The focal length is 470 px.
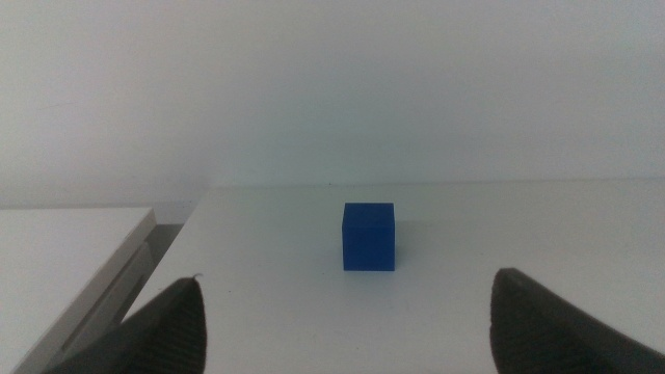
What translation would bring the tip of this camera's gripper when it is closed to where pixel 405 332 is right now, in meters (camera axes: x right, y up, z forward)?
(0.055, -0.085, 0.257)

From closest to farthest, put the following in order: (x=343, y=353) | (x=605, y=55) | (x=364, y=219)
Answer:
(x=343, y=353), (x=364, y=219), (x=605, y=55)

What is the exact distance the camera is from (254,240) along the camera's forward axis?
514 mm

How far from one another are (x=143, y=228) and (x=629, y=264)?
1.710 feet

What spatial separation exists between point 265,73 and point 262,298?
28.5cm

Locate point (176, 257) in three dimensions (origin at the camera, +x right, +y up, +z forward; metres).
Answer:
(-0.163, -0.073, 0.493)

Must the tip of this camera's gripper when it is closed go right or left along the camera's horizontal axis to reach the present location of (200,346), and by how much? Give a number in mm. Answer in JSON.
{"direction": "left", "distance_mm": 36}

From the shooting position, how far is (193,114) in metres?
0.60

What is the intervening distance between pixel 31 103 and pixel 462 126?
548 mm

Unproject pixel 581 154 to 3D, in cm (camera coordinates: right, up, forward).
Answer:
(31.9, 4.2, 60.5)

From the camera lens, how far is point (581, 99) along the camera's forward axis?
0.57m

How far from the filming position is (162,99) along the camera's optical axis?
0.59m

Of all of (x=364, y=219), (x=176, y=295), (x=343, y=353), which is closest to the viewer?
(x=176, y=295)

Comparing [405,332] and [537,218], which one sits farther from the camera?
[537,218]

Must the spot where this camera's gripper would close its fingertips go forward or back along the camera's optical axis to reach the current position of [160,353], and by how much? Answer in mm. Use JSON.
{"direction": "back", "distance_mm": 26}

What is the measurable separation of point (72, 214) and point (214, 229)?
0.19 metres

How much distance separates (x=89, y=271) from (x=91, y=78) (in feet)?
0.83

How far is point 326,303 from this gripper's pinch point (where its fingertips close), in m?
0.30

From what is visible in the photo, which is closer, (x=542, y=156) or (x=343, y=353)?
(x=343, y=353)

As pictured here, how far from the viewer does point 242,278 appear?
450 mm

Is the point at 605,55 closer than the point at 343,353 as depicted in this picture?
No

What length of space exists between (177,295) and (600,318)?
380mm

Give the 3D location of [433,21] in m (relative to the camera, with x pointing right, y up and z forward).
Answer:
(0.117, 0.191, 0.543)

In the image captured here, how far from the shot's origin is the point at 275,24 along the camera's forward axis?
1.807ft

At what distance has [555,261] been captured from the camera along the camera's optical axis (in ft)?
1.49

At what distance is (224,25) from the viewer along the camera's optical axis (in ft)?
1.81

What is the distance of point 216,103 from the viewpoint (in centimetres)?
59.5
